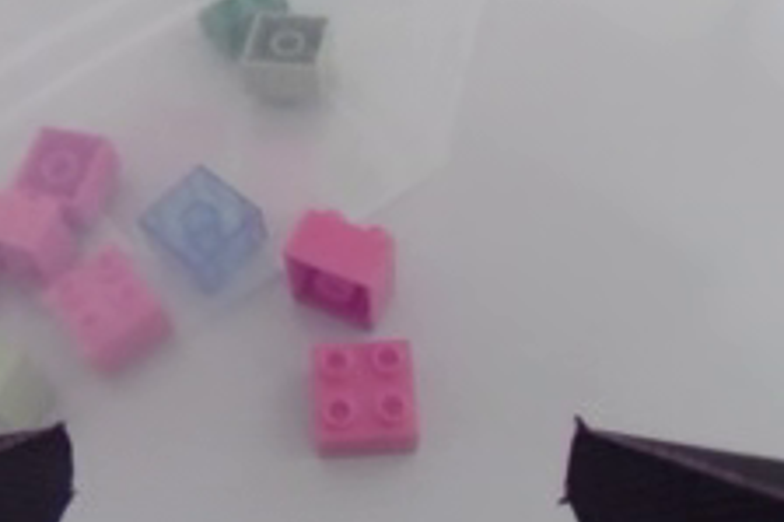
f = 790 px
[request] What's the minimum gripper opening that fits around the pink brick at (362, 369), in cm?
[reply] Around 3.1 cm, I'd say.
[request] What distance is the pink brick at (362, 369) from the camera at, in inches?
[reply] The pink brick at (362, 369) sits about 9.6 in away.
